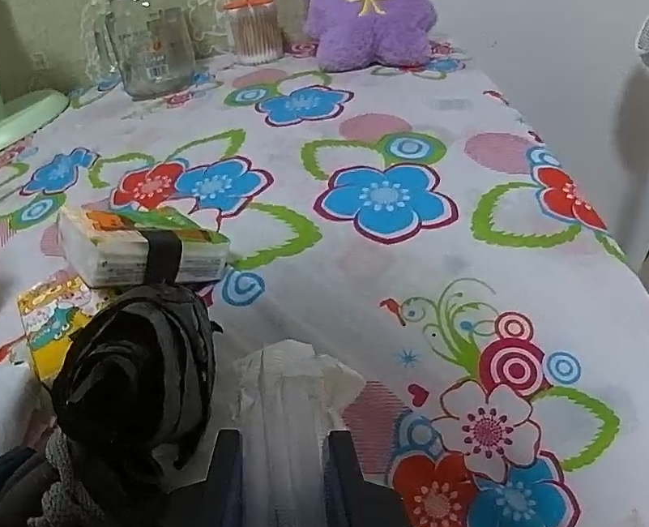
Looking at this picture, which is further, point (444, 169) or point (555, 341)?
point (444, 169)

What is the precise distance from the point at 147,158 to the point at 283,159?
0.394 ft

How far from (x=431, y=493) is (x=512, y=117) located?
31.8 cm

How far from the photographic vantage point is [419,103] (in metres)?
0.402

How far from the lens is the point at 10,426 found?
158 millimetres

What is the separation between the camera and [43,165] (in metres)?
0.415

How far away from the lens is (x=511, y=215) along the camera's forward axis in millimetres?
266

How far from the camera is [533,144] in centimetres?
33.4

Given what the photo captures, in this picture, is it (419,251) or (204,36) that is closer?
(419,251)

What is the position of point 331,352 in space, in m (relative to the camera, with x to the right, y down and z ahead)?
(0.003, 0.036, 0.202)

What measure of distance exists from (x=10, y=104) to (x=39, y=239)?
41.2 cm

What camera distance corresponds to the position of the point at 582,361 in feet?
0.606

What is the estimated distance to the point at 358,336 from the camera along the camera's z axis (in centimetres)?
20.8

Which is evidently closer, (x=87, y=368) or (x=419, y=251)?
(x=87, y=368)

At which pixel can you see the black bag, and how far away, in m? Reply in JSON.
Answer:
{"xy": [141, 382], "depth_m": 0.108}

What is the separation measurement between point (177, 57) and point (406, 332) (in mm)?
426

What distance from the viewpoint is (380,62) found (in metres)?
0.498

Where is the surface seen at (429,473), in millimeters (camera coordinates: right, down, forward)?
(37, 70, 156)
